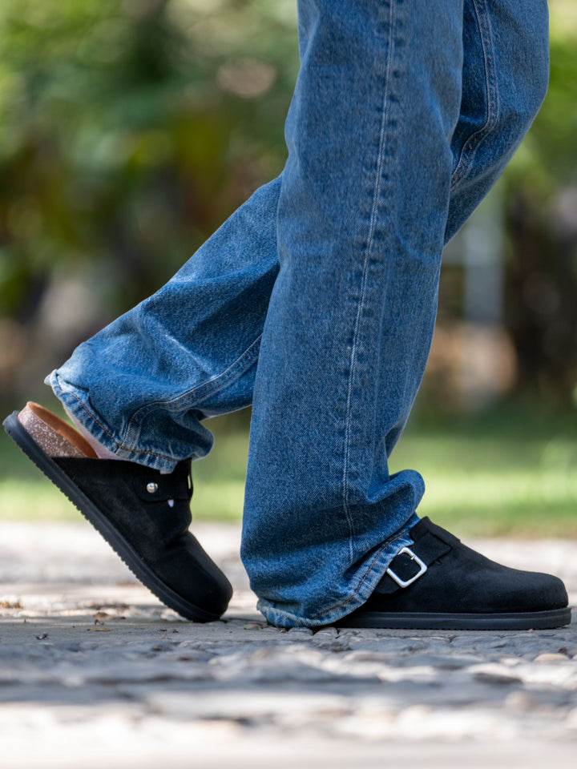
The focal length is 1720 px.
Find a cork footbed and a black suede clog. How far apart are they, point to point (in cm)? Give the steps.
Cork footbed: pixel (62, 429), depth ≈ 160.8 cm
Black suede clog: pixel (458, 591), depth ≈ 150.4 cm
Difference across the image ≈ 38.4 cm
Depth difference = 160.8 − 150.4 = 10.4 cm
Straight-line distance = √(difference across the image² + depth difference²) = √(38.4² + 10.4²) = 39.8 cm
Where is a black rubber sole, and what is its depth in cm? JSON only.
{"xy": [460, 620], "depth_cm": 150.0}
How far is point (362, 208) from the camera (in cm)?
146.5
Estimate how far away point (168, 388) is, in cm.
154.5
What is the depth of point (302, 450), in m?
1.47
